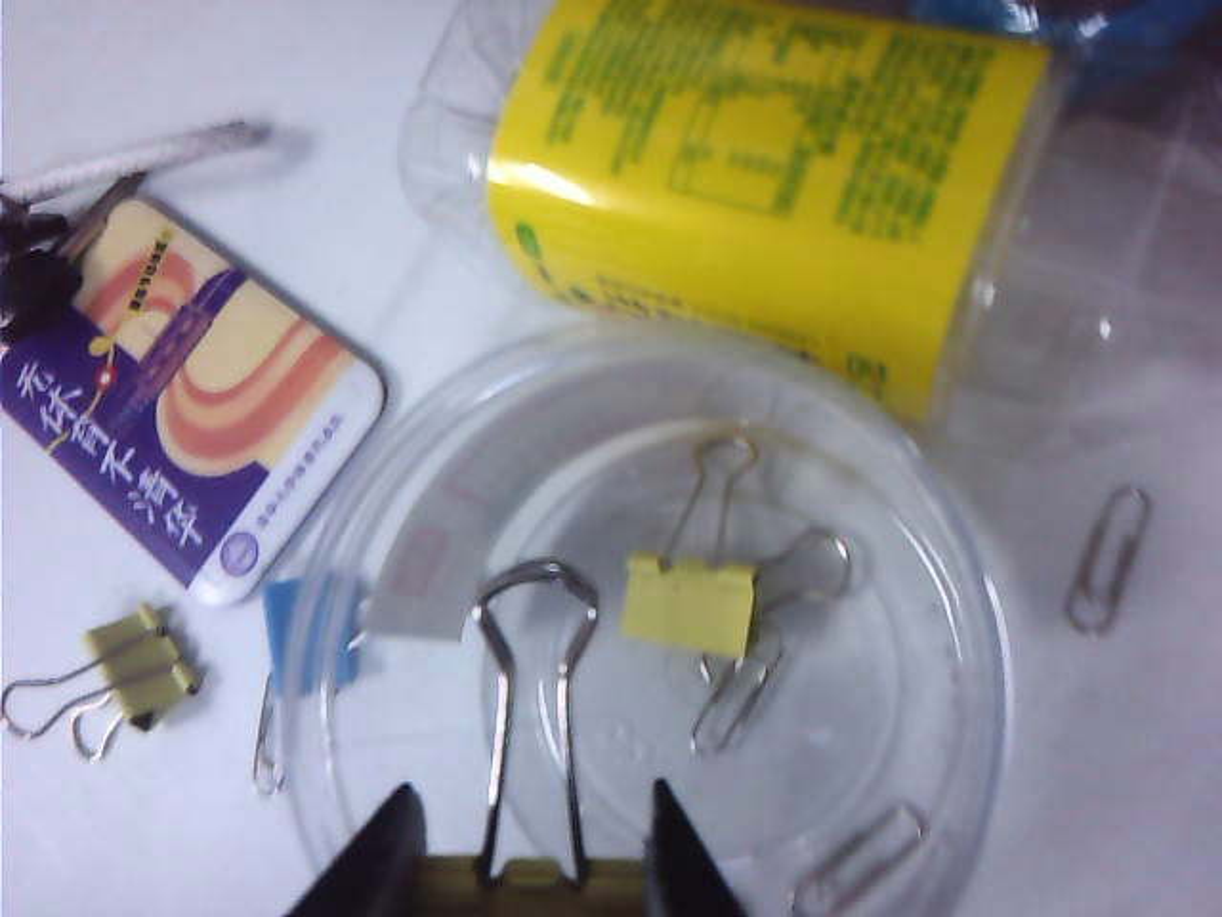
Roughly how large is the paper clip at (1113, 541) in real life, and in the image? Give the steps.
Real size ≈ 2.8 cm
Edges: (1082, 630), (1133, 486)
Apparent size = √((1133 − 1082)² + (630 − 486)²) = 153 px
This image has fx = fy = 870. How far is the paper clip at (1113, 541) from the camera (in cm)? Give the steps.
Depth = focal length × real size ÷ apparent size = 870 × 2.8 ÷ 153 = 15.9 cm
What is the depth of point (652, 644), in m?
0.18
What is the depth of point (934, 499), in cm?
16.7
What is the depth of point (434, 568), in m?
0.17
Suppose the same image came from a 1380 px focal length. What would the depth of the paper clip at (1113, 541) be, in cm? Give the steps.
Depth = focal length × real size ÷ apparent size = 1380 × 2.8 ÷ 153 = 25.3 cm
